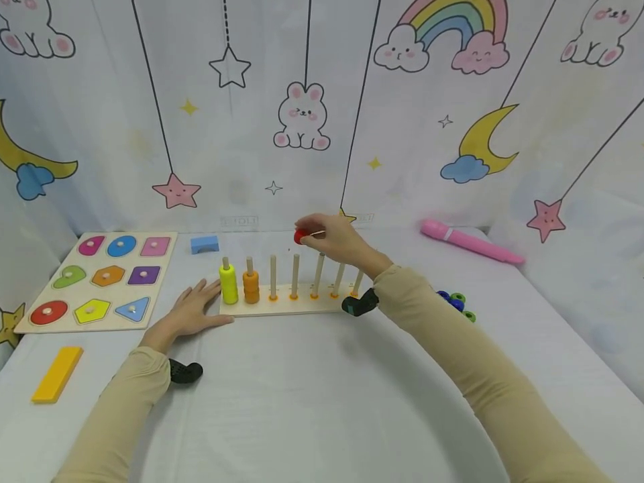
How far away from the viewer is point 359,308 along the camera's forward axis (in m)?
0.47

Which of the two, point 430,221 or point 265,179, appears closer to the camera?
point 265,179

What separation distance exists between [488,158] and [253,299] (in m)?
0.62

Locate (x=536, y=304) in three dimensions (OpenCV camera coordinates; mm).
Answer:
(449, 149, 714)

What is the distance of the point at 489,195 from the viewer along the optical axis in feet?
2.69

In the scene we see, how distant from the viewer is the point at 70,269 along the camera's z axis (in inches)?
24.16

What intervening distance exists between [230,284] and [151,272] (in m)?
0.21

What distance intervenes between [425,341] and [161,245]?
1.946 feet

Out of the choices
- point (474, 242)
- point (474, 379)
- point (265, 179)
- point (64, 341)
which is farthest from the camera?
point (474, 242)

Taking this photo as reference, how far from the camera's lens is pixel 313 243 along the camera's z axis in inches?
20.17

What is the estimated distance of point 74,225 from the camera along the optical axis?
680mm

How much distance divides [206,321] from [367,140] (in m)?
0.51

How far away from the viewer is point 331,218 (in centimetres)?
49.1

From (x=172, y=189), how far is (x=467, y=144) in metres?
0.65

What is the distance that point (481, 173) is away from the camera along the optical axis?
30.32 inches

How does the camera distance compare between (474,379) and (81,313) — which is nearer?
(474,379)

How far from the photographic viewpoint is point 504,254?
0.79 meters

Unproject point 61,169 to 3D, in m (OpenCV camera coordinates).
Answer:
(-0.529, -0.162, 0.592)

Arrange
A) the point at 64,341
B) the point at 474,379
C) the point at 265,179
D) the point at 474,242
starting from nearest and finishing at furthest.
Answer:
the point at 474,379, the point at 64,341, the point at 265,179, the point at 474,242

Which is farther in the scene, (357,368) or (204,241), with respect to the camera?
(204,241)

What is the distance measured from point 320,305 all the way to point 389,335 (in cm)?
13.8

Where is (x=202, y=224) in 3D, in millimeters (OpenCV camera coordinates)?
(-293, -47, 750)

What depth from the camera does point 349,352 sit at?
552 mm
